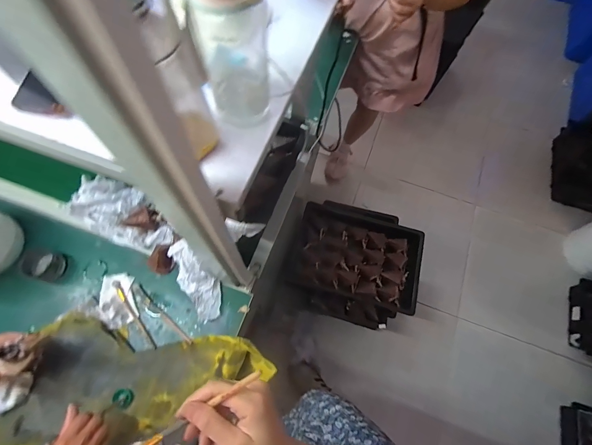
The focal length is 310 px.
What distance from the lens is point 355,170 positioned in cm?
158.4

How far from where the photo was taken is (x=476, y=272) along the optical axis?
4.534 feet

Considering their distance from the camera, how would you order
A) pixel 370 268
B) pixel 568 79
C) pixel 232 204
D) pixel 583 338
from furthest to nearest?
1. pixel 568 79
2. pixel 583 338
3. pixel 370 268
4. pixel 232 204

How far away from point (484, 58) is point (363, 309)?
1.62 metres

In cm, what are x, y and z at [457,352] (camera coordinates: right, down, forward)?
(66.6, 53.5, 129.8)

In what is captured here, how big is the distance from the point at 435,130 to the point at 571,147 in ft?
1.93

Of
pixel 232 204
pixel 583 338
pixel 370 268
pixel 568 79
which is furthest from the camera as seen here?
pixel 568 79

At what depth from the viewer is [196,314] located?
649 millimetres

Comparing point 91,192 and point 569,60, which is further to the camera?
point 569,60

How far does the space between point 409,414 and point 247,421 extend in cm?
130.7

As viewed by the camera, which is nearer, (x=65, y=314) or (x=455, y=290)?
(x=65, y=314)

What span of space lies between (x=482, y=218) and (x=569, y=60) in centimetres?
98.2

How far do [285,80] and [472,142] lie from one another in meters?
1.59

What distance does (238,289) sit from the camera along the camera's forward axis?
678 mm

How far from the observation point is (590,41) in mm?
1676

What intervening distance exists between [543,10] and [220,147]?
7.912 ft

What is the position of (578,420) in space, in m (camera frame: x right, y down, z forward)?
(1.010, 0.705, 1.122)

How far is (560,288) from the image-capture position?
4.556ft

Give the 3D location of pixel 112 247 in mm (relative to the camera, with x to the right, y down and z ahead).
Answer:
(-409, 56, 700)

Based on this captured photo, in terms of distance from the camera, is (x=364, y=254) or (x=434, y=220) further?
(x=434, y=220)

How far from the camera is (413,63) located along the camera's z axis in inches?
37.17

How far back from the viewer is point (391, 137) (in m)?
1.68

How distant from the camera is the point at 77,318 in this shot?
627 mm
